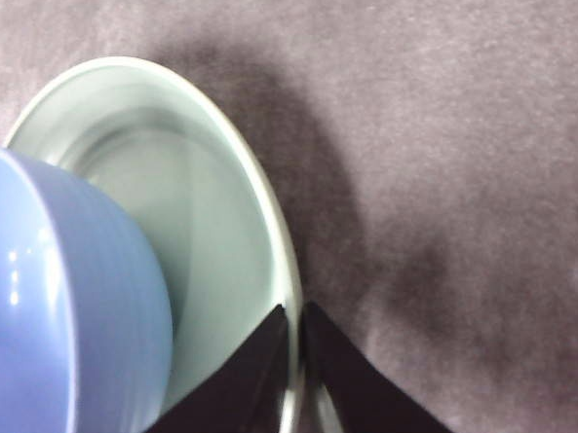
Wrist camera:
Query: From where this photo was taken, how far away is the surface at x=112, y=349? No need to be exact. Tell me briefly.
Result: Roughly 121 mm.
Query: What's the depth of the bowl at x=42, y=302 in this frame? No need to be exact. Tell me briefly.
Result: Roughly 204 mm from the viewpoint.
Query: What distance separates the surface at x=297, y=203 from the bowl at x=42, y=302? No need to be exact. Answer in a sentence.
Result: My estimate is 134 mm.
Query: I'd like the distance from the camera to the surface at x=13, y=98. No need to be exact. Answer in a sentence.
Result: That's 293 mm.
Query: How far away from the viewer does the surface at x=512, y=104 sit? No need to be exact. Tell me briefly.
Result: 114 mm or so.
